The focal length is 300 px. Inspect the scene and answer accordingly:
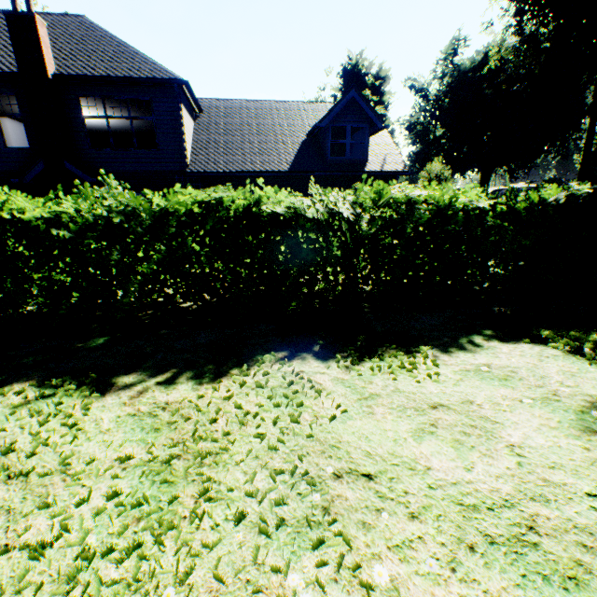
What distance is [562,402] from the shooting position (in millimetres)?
3182

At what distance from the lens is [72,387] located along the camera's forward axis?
3.56m

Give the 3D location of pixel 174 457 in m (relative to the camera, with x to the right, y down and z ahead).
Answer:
(-1.14, 1.46, 2.74)

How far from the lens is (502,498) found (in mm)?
2166

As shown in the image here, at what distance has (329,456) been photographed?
2.55 meters

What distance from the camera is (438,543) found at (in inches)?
74.6

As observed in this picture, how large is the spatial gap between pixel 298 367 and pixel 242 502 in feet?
6.08

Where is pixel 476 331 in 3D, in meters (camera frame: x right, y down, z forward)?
(2.95, 0.55, 4.96)

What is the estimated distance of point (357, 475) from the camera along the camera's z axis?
237cm

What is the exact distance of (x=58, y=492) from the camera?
8.16 ft

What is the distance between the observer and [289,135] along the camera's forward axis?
1567 centimetres

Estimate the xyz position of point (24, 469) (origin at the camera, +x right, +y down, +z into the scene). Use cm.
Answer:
(-243, 152, 265)

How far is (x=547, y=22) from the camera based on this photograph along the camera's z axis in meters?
25.8

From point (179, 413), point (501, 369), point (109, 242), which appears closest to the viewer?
point (179, 413)

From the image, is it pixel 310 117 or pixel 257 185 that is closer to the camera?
pixel 257 185

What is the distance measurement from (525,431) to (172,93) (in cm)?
1576

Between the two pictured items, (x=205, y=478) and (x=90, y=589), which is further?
(x=205, y=478)

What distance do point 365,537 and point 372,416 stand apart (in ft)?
3.92

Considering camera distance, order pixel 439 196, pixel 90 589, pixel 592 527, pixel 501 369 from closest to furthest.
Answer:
1. pixel 90 589
2. pixel 592 527
3. pixel 501 369
4. pixel 439 196

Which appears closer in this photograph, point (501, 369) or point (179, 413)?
point (179, 413)

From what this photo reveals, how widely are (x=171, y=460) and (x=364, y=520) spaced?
1747mm

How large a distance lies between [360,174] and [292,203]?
10280 millimetres

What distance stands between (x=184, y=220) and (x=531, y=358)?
218 inches
